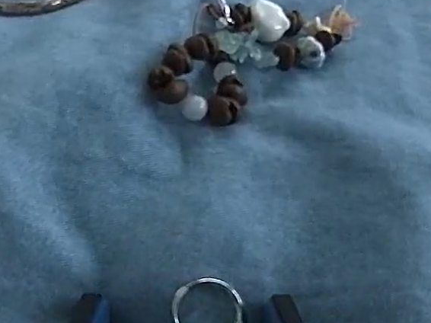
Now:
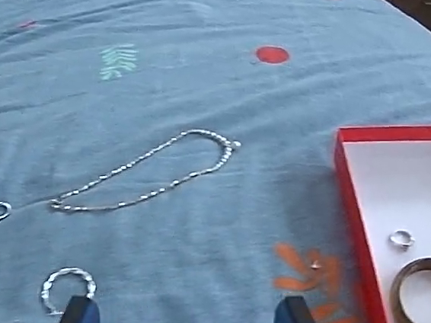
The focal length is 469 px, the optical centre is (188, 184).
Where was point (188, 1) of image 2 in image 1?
out of view
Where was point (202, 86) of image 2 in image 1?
out of view
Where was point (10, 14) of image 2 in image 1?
out of view
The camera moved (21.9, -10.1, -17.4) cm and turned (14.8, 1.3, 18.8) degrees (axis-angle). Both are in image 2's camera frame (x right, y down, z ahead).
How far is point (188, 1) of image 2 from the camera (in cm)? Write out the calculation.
Same point in image 1: out of view, so can't triangulate
Depth ≈ 76.4 cm
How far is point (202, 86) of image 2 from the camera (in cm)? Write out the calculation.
Same point in image 1: out of view, so can't triangulate
Depth ≈ 53.9 cm
